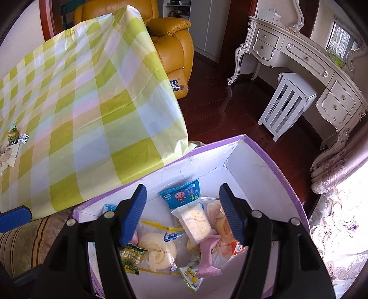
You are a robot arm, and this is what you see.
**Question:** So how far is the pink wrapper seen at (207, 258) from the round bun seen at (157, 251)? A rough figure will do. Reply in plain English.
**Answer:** It comes to 0.08 m.

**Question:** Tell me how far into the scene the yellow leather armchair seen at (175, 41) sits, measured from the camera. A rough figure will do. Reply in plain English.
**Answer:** Looks like 0.76 m.

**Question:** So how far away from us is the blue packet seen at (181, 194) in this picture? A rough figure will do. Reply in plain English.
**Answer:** Estimated at 0.24 m.

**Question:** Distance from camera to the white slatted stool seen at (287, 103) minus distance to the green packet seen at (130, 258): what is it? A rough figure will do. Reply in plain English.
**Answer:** It's 0.56 m farther away.

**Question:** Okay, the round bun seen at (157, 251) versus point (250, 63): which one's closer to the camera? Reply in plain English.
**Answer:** Closer: the round bun seen at (157, 251)

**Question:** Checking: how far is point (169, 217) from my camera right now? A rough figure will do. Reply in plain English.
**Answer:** The depth is 0.25 m.

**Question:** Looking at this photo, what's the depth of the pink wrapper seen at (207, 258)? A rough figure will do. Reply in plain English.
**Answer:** Roughly 0.18 m from the viewpoint.

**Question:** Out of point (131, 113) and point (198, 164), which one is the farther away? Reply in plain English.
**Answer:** That's point (198, 164).

